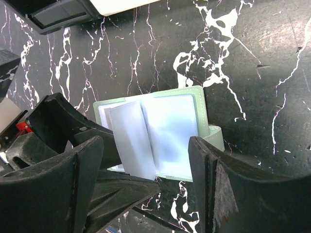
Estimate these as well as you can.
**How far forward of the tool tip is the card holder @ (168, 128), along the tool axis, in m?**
0.043 metres.

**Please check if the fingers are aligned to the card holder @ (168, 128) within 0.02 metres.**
No.

